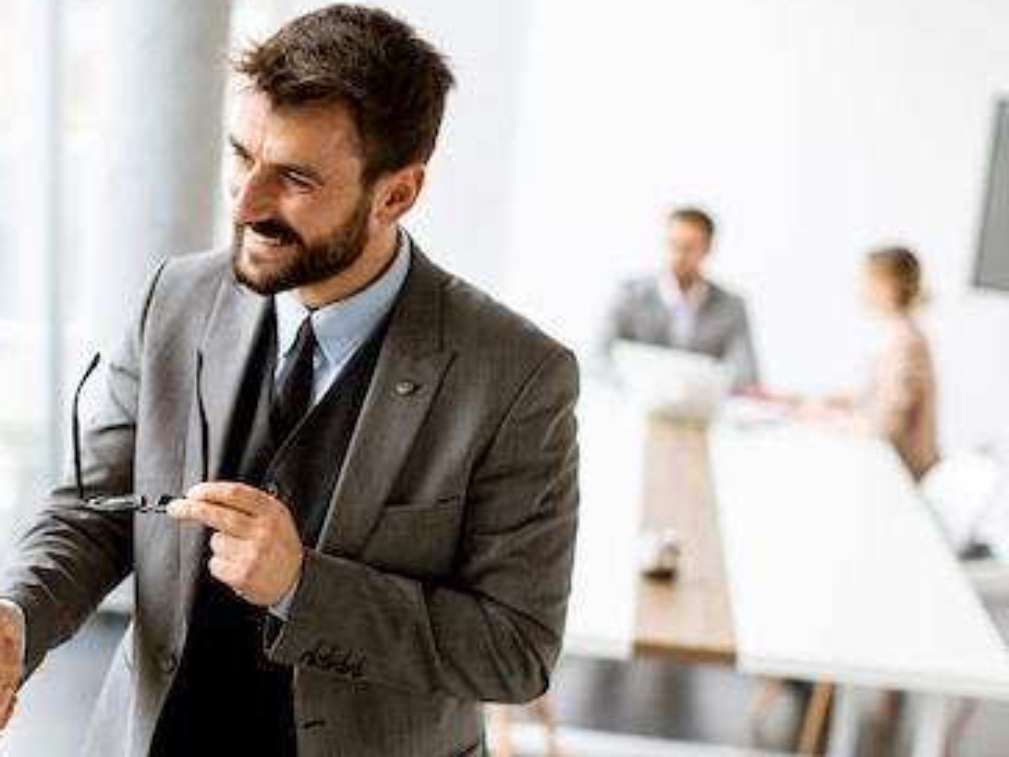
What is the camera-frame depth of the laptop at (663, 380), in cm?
592.2
